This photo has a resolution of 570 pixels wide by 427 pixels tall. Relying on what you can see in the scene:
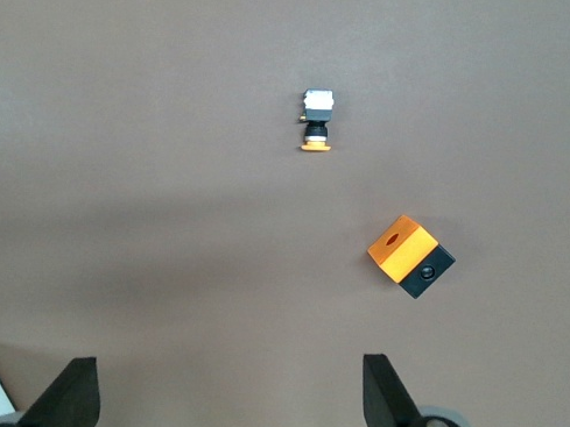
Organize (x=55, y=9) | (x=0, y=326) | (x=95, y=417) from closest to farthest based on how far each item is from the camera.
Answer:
1. (x=95, y=417)
2. (x=55, y=9)
3. (x=0, y=326)

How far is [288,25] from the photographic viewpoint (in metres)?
0.57

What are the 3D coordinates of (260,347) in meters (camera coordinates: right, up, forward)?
(-0.037, -0.197, 0.667)

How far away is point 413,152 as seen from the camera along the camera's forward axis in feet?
2.02

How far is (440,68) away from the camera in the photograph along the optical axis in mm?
592

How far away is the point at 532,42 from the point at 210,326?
581mm

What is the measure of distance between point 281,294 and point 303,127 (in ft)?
0.78

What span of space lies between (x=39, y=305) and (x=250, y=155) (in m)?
0.38

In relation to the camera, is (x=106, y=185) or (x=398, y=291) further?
(x=398, y=291)

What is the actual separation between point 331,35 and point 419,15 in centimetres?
11.4

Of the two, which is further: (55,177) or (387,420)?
(55,177)

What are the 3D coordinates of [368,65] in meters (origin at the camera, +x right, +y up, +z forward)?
(0.109, 0.194, 0.589)

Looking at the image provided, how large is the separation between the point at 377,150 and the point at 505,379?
397 mm

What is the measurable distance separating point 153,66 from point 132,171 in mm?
144

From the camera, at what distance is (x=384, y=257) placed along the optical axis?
58.0 centimetres

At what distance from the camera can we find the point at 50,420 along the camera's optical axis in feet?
0.37

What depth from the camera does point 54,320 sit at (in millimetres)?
648

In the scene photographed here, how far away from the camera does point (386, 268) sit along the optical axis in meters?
0.57

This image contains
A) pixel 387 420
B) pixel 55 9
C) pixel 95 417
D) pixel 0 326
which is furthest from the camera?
pixel 0 326

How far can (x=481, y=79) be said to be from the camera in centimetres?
59.7

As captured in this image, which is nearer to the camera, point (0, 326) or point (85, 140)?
point (85, 140)

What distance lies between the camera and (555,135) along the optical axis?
0.62 m

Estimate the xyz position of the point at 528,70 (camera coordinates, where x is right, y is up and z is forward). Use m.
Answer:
(0.317, 0.188, 0.597)
